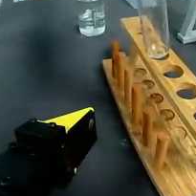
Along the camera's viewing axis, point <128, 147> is 23.3 cm out.
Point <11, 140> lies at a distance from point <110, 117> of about 14.1 cm.
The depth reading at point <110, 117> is 26.8 cm.
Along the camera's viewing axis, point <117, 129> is 25.3 cm out.
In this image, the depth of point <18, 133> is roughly 8.6 cm.
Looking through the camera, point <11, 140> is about 25.4 cm away.
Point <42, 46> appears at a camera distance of 40.9 cm.
